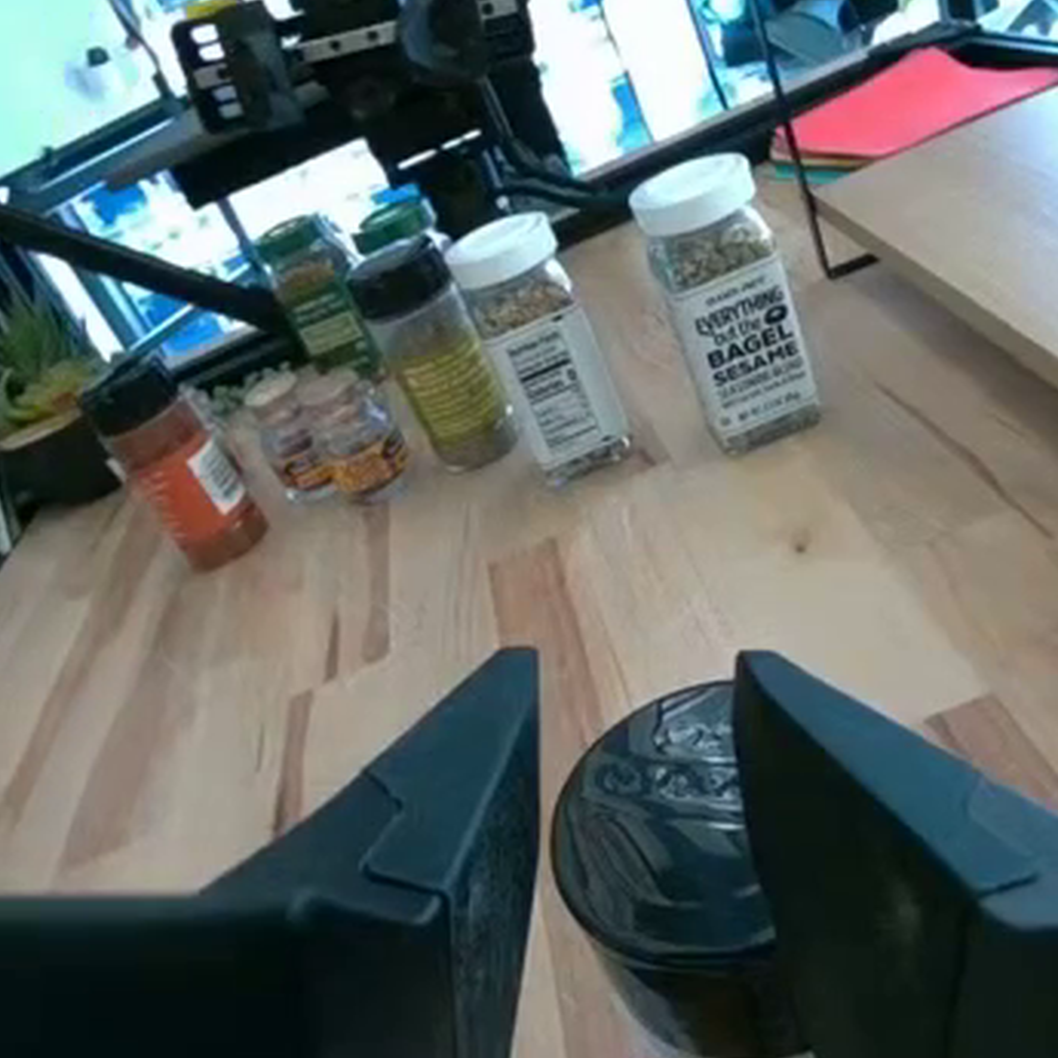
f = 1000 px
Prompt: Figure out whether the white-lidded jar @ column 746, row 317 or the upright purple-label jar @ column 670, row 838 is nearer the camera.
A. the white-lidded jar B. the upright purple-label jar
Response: B

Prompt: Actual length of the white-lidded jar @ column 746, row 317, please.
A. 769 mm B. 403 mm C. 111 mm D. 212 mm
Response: C

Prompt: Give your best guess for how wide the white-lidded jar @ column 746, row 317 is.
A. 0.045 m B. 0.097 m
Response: A

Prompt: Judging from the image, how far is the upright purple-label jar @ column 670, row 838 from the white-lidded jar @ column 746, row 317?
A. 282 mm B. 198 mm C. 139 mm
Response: A

